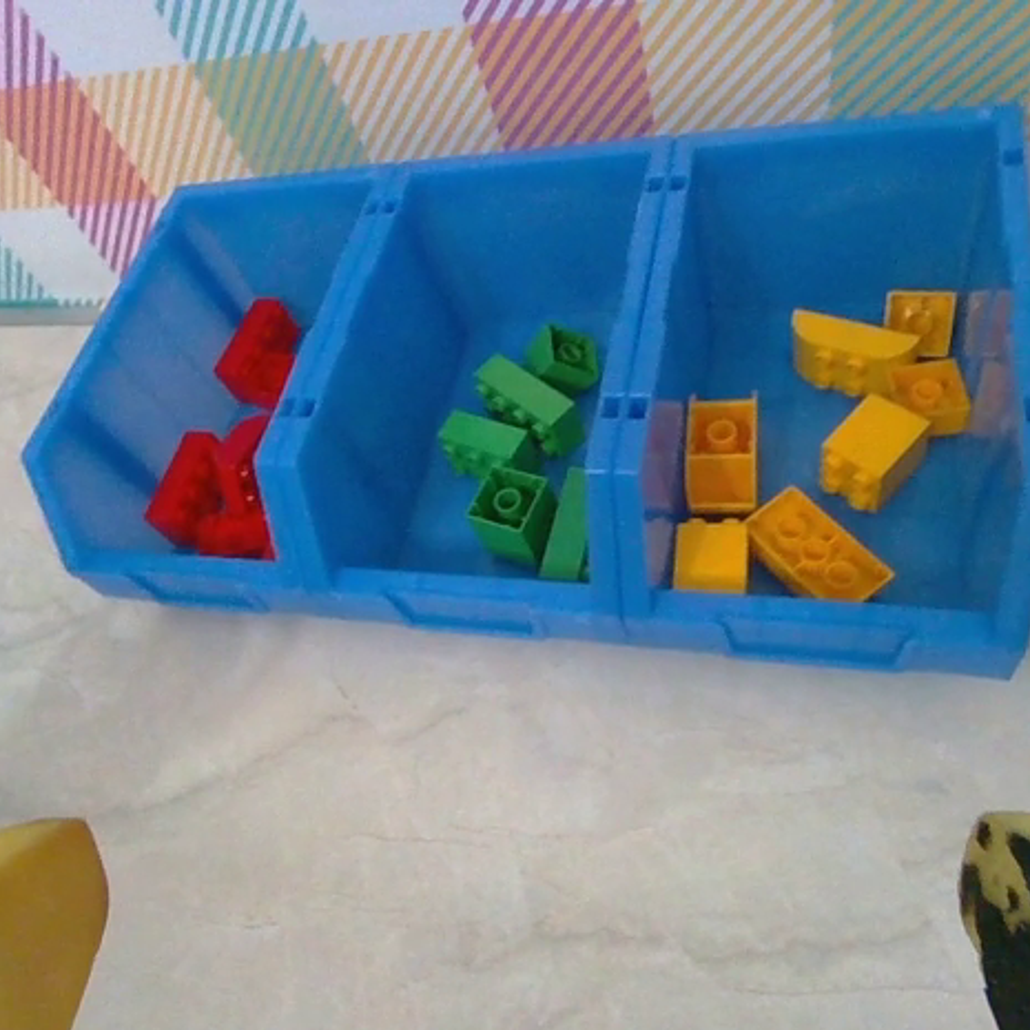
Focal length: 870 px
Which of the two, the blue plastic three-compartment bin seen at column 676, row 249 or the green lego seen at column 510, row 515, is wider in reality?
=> blue plastic three-compartment bin
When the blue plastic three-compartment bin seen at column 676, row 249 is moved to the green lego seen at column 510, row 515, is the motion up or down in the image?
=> down
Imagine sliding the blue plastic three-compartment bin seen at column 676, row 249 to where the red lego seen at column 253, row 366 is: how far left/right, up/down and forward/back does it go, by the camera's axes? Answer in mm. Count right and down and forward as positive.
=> -240, 20, 167
